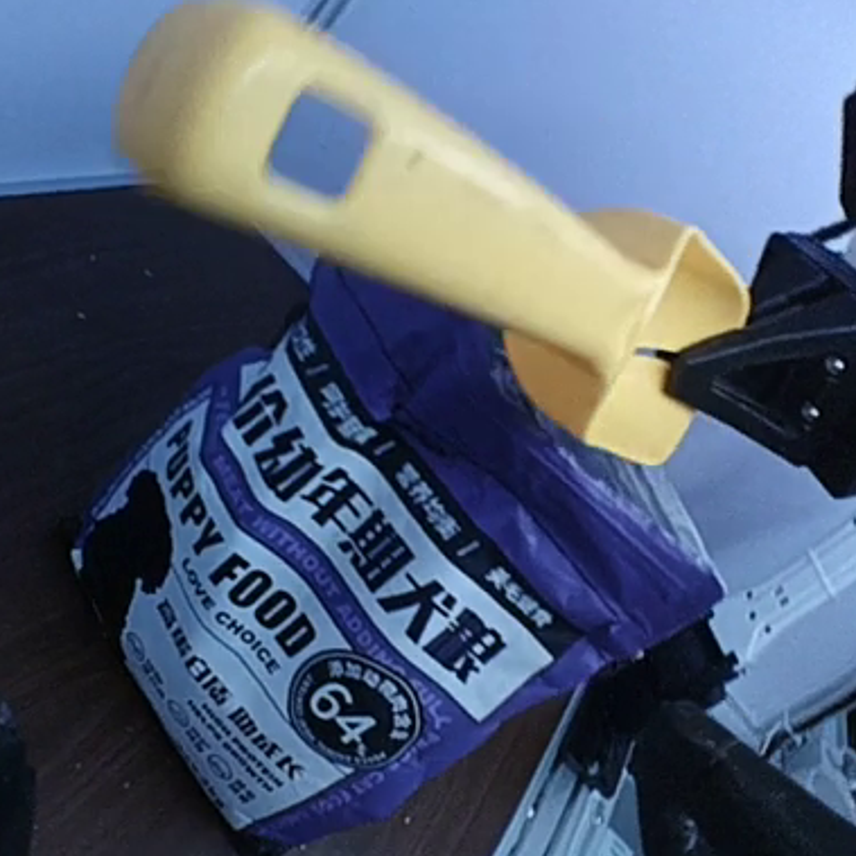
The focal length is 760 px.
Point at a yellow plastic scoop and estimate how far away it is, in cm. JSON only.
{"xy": [437, 215], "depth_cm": 8.9}
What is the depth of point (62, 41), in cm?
62.5
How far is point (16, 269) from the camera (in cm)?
62.1
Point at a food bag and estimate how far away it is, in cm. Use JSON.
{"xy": [357, 558], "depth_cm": 30.9}
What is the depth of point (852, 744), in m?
0.939
